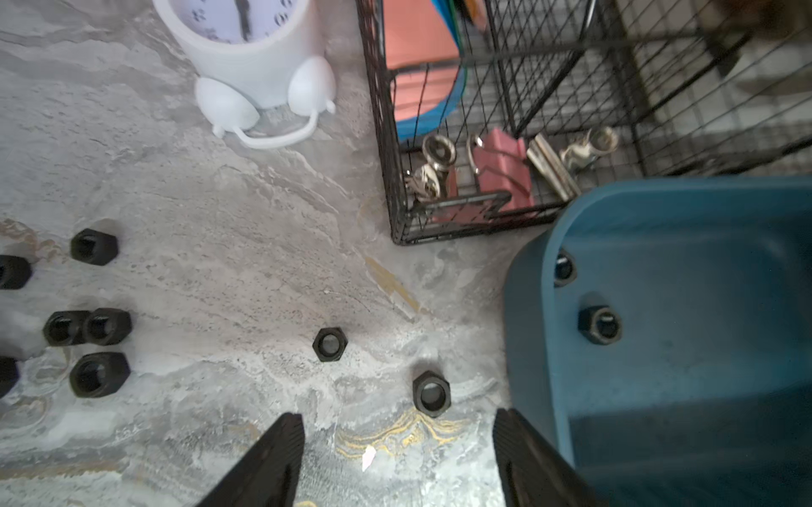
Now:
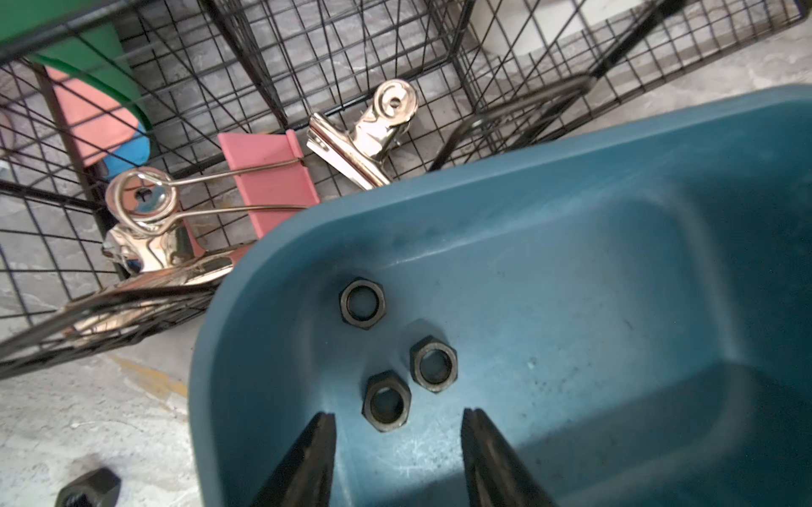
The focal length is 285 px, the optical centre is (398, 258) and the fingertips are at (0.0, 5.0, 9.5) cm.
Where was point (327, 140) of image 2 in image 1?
[542, 152]
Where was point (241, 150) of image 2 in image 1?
[503, 141]
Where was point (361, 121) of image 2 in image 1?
[572, 146]
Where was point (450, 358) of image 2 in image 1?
[617, 322]
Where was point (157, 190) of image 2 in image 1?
[446, 149]
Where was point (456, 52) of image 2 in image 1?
[639, 121]
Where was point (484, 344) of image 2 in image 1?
[635, 321]
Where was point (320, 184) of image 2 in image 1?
[530, 180]
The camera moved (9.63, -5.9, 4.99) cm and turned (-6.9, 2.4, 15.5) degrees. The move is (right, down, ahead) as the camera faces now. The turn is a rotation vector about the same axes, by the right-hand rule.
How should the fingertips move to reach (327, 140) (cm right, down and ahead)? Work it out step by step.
In image 1: (542, 152)
Lens distortion: small
Corrected for the turn = (542, 152) rotated by (6.9, -2.4, -15.5) degrees = (496, 78)
Parallax in x = 496 - 327 = 169 px
Pixels from centre = 496 - 398 = 98 px
Depth = (focal length * move right - pixels from centre * move ahead) / parallax = (285 * 9.63 - 98 * 4.99) / 169 = (2744.55 - 489.02) / 169 = 2255.53 / 169 = 13.3 cm
Right of the camera ≈ -3.3 cm
Down from the camera ≈ -5.2 cm
From the fingertips = (right, down, depth) - fingertips = (-3.3, -5.2, 13.3) - (0.0, 5.0, 9.5) = (-3.3, -10.2, 3.8) cm
Between the fingers? no
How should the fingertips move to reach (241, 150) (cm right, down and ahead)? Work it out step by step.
In image 1: (503, 141)
Lens distortion: small
Corrected for the turn = (503, 141) rotated by (6.9, -2.4, -15.5) degrees = (455, 77)
Parallax in x = 455 - 241 = 214 px
Pixels from centre = 455 - 398 = 57 px
Depth = (focal length * move right - pixels from centre * move ahead) / parallax = (285 * 9.63 - 57 * 4.99) / 214 = (2744.55 - 284.43) / 214 = 2460.12 / 214 = 11.5 cm
Right of the camera ≈ -6.4 cm
Down from the camera ≈ -4.1 cm
From the fingertips = (right, down, depth) - fingertips = (-6.4, -4.1, 11.5) - (0.0, 5.0, 9.5) = (-6.4, -9.1, 2.0) cm
Between the fingers? no
